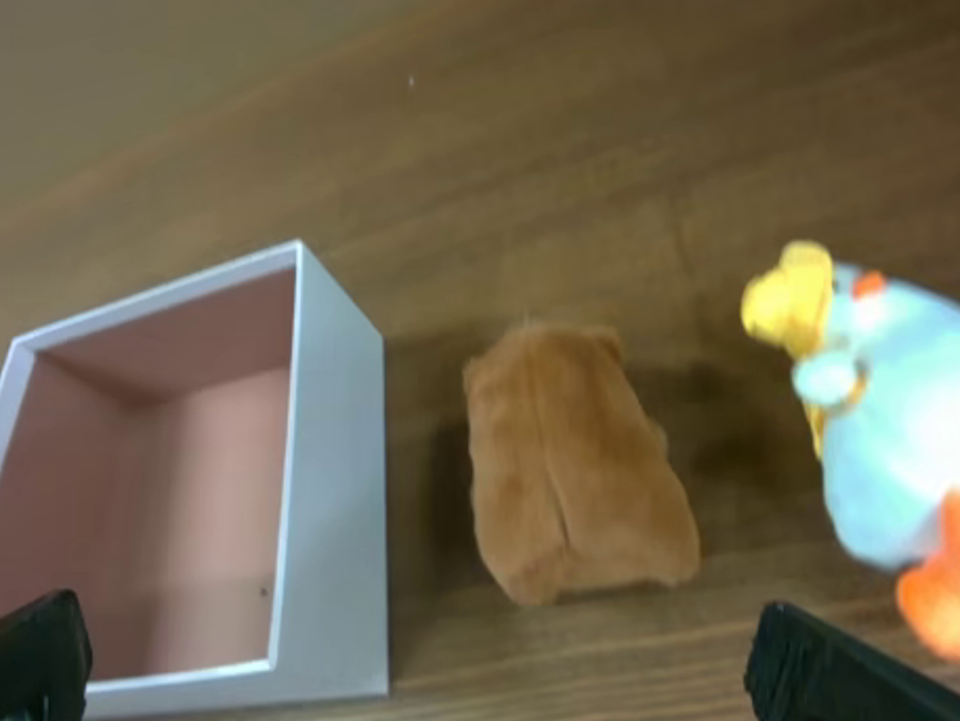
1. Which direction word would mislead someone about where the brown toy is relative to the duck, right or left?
right
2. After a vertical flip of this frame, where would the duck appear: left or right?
right
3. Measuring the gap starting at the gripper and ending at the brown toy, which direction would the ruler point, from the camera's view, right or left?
right
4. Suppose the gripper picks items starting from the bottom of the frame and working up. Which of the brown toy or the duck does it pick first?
the brown toy
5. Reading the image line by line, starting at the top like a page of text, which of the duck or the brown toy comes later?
the brown toy
